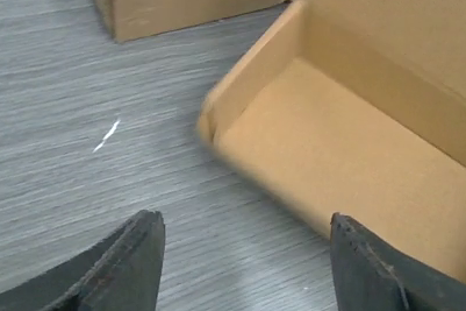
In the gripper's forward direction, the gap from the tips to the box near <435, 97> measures 11 cm.
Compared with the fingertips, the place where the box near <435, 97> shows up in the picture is higher.
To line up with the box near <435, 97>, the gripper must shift right.
